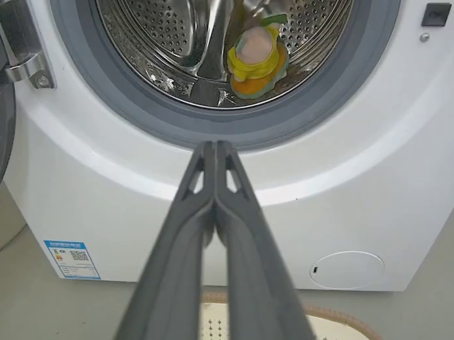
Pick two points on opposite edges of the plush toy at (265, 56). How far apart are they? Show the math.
True size: about 12.1 cm
Edge pixels: (227, 58), (287, 56)
Size in the image = sqrt((287 - 227)^2 + (58 - 56)^2) = 60 px
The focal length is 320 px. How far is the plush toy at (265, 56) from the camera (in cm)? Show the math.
Distance = focal length * true size / size in the image = 320 * 12.1 / 60 = 64.5 cm
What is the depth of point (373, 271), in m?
0.500
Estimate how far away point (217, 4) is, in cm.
66.8
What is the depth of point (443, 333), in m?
0.502
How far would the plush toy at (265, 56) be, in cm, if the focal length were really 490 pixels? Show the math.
Distance = focal length * true size / size in the image = 490 * 12.1 / 60 = 98.8 cm
